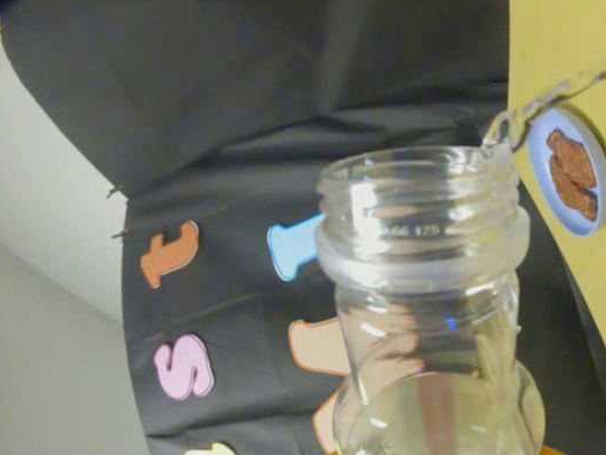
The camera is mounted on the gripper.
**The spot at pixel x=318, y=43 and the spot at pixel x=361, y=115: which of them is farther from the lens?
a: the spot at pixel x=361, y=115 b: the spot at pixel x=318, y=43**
a

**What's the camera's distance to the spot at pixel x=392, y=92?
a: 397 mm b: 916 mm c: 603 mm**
b

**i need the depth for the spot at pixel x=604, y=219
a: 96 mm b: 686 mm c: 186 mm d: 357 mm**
d

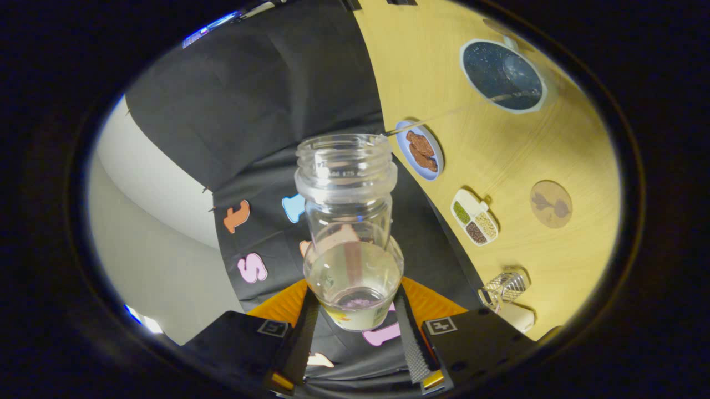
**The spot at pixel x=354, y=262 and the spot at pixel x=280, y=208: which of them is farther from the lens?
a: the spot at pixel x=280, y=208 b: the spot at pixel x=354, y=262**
a

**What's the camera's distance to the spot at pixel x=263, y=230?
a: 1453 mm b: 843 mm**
b

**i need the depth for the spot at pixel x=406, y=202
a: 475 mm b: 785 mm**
b

